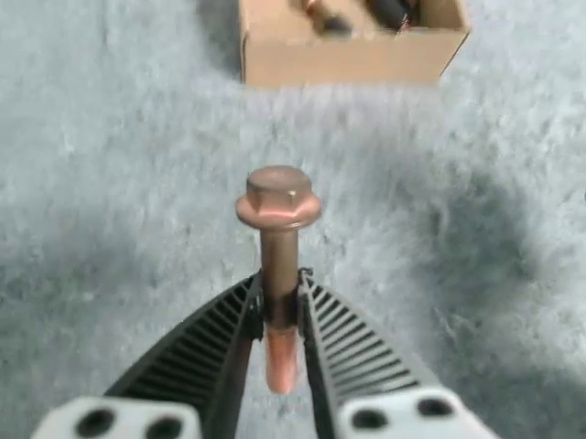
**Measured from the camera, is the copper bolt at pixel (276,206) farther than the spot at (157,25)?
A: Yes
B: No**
B: No

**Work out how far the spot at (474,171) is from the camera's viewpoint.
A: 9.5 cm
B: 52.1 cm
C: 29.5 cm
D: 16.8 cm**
C: 29.5 cm

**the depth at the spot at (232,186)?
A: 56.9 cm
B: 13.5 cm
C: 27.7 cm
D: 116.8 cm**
C: 27.7 cm

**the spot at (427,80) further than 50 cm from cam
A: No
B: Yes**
A: No

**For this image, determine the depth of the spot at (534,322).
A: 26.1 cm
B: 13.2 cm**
A: 26.1 cm

